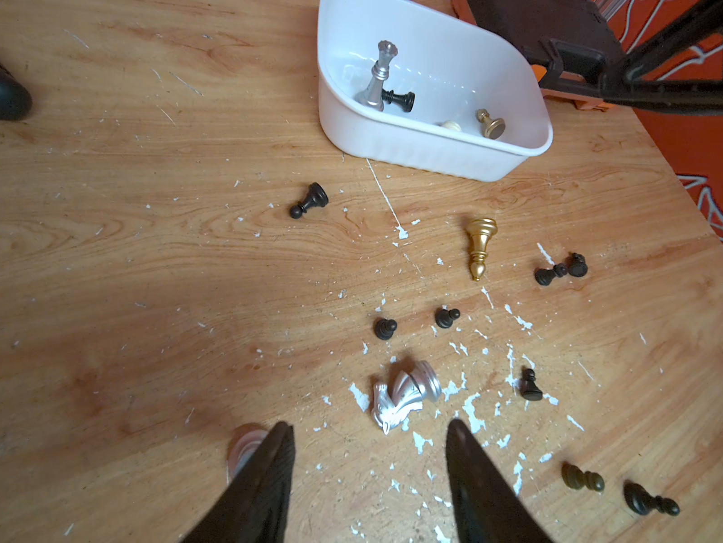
(1) For someone standing across from the camera and looking straight back at it, is the gold pawn seen at (482,229) to the right or left of the small black pawn seen at (641,502)?
1) left
2) right
Solution: 2) right
(2) If you counted objects on each side of the photo's vertical midline, which side's count, right or left, would include the small black pawn seen at (641,502)?
1) right
2) left
Solution: 1) right
(3) In a sideways sweep starting at the far left edge of the camera view, does the gripper line up with the gold pawn seen at (482,229) before or after its current spot?
1) before
2) after
Solution: 2) after
